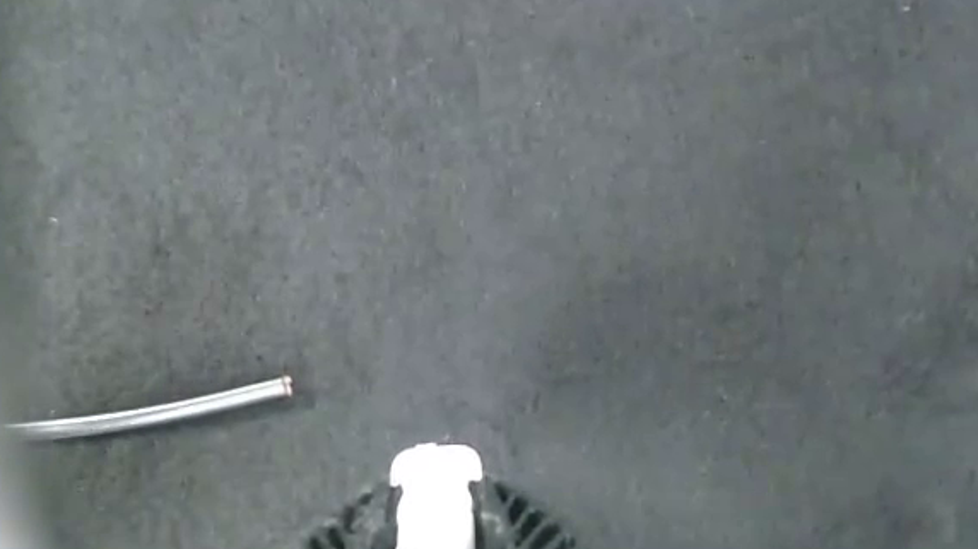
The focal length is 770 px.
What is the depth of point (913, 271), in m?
0.180
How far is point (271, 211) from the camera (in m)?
0.171
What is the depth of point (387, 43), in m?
0.170
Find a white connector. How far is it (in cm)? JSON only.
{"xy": [435, 476], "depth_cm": 12.4}
